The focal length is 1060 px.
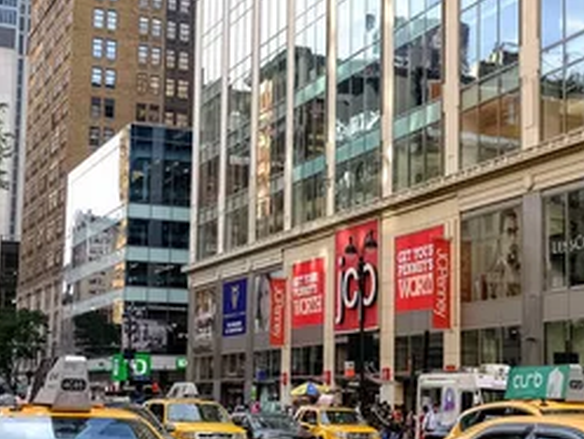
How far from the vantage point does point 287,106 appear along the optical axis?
62484 millimetres

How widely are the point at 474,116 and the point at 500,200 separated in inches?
171

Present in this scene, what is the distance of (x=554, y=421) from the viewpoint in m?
6.79

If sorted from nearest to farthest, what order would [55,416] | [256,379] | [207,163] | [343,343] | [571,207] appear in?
[55,416] < [571,207] < [343,343] < [256,379] < [207,163]

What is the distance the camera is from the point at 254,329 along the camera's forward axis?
63.9m

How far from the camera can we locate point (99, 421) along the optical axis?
30.8 ft

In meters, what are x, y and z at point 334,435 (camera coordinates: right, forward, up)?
(1.22, 30.72, -6.31)

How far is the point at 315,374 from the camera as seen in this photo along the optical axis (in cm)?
5460

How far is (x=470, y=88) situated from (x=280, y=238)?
1984 cm

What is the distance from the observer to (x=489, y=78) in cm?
4210

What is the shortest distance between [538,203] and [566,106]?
11.9 feet

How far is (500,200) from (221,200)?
33584 mm

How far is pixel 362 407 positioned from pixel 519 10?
16.5 m

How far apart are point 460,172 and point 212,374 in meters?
33.1

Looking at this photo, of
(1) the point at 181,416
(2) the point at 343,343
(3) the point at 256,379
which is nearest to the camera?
(1) the point at 181,416

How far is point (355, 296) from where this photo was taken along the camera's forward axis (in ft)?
168

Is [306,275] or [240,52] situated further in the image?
[240,52]

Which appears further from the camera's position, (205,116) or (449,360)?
(205,116)

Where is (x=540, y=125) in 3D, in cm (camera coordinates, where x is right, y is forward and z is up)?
(921, 3874, 352)

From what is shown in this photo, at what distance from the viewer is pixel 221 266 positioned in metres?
70.3

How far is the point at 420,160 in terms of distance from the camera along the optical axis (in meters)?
47.0

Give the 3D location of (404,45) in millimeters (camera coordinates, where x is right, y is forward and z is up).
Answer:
(5244, 49338, 8035)

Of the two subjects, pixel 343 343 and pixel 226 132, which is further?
pixel 226 132
